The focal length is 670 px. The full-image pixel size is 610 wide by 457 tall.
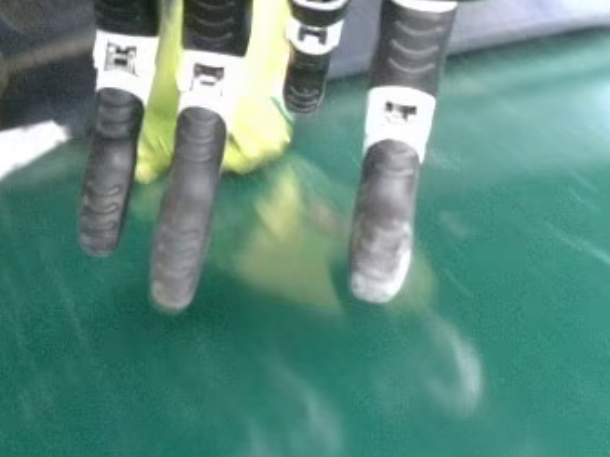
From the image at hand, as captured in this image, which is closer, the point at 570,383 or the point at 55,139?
the point at 570,383

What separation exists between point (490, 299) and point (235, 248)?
7.1 centimetres

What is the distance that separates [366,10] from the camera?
0.270 meters

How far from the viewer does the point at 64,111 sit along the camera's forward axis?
0.321m

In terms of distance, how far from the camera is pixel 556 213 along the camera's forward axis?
0.142m

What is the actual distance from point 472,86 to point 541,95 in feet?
0.115

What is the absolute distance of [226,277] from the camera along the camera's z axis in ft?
0.515

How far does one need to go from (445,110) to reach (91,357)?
148mm

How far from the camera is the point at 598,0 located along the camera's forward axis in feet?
0.799

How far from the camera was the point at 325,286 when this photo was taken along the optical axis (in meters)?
0.141

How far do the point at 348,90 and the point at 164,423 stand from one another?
0.205 meters

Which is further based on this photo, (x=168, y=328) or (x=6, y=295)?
(x=6, y=295)

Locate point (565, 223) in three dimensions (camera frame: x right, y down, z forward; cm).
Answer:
(5.5, 0.0, 13.7)

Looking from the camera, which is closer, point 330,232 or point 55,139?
point 330,232

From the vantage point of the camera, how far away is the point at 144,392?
0.394 feet

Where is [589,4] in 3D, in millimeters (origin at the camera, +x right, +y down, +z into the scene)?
(116, -86, 245)

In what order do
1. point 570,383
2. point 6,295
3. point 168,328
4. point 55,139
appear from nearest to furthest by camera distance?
point 570,383 → point 168,328 → point 6,295 → point 55,139

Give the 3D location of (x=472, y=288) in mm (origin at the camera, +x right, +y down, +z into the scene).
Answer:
(32, 12, 125)

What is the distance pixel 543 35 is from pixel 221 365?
0.203 meters

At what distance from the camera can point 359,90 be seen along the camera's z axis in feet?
0.931

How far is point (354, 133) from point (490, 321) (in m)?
0.125

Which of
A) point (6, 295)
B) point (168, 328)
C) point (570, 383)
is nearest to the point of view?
point (570, 383)

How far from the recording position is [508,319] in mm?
114
